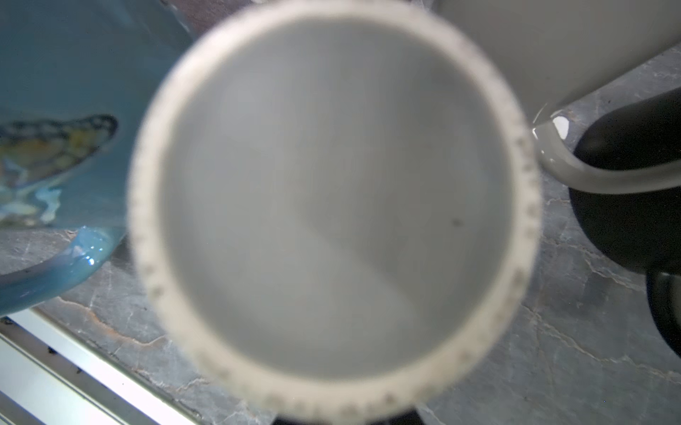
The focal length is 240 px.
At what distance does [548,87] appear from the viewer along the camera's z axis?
88 millimetres

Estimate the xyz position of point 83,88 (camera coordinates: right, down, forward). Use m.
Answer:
(-0.054, -0.023, 0.049)

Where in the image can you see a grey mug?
(335, 206)

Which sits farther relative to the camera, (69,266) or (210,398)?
(210,398)

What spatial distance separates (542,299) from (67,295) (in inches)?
10.18

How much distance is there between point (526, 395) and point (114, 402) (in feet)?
0.705

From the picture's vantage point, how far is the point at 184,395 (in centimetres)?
12.6

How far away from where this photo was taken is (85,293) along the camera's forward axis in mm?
132

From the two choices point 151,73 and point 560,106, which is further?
point 560,106

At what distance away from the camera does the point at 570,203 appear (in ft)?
0.434

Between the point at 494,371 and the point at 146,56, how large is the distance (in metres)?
0.184

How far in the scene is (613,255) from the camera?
0.127 metres

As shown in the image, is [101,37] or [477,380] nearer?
[101,37]

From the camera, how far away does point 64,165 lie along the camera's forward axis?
2.02 inches

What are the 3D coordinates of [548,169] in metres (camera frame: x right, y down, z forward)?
(0.105, -0.018, 0.125)

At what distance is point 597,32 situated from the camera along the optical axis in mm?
67

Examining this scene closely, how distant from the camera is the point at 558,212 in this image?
0.132 meters
